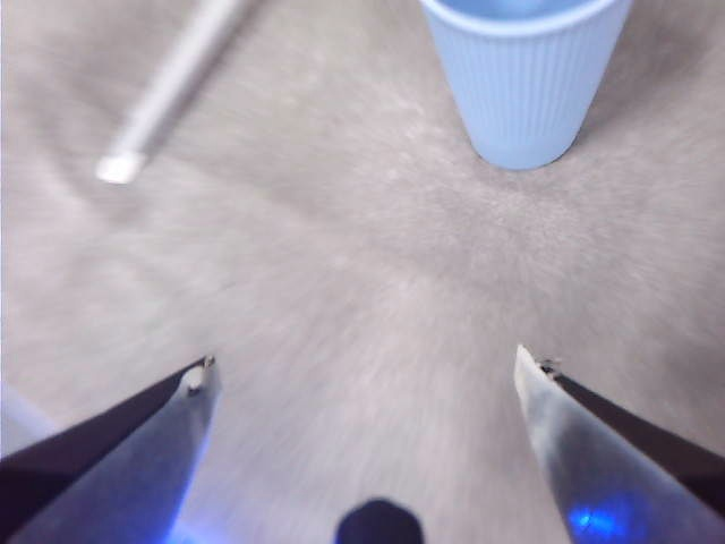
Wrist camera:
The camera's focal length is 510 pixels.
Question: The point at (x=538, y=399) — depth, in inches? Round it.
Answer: approximately 4 inches

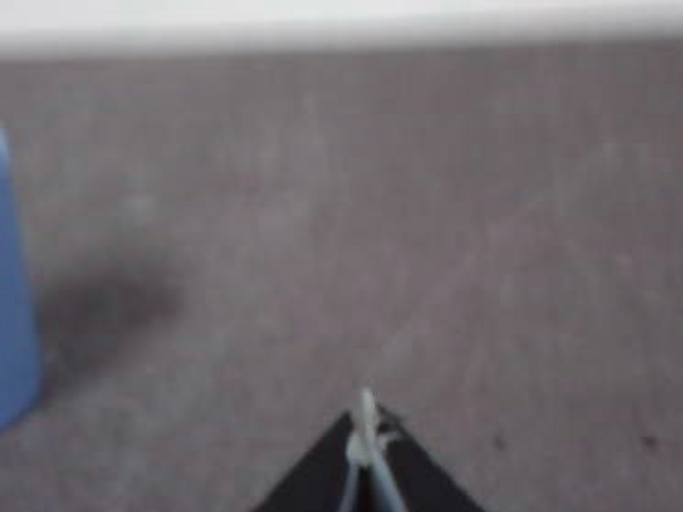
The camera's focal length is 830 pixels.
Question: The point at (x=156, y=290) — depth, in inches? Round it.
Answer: approximately 16 inches

